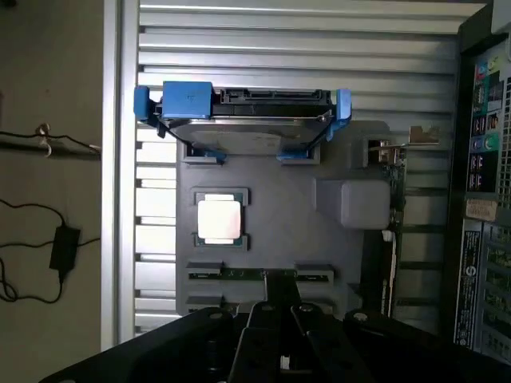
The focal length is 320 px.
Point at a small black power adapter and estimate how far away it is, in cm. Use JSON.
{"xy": [65, 250], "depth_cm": 118.1}
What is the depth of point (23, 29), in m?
1.173
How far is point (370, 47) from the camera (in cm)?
32.1
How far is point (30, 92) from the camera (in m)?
1.181
